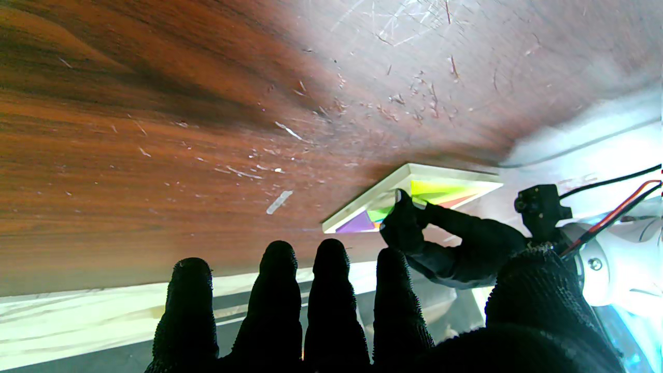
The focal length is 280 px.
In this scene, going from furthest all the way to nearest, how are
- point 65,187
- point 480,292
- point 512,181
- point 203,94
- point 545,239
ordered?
point 480,292
point 512,181
point 545,239
point 65,187
point 203,94

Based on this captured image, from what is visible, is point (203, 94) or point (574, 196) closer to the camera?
point (203, 94)

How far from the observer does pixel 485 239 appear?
0.268 m

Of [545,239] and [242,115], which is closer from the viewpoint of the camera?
[242,115]

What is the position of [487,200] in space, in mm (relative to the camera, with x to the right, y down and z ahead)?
(234, 21, 428)

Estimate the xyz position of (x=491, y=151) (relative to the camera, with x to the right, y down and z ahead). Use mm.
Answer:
(153, -33, 272)

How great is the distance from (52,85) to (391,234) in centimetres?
25.9

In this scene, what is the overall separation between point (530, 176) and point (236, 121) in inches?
14.53

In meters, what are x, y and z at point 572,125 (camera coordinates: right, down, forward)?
(0.214, -0.054, 0.252)

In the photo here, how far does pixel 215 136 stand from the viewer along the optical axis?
0.558ft

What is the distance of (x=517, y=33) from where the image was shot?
14.5 cm

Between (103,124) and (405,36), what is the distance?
15.6 cm

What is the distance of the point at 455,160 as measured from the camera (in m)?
0.274

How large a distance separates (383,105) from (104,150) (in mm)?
166

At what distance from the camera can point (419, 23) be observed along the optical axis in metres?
0.128

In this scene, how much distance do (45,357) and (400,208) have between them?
54.3cm

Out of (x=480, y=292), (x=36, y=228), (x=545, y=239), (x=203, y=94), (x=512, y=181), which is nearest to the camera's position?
(x=203, y=94)

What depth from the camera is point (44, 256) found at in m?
0.289

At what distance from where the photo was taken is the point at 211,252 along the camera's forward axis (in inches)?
15.53

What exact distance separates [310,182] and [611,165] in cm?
43.0

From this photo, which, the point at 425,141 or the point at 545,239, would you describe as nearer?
the point at 425,141

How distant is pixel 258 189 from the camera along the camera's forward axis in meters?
0.247

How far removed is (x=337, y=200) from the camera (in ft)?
1.011
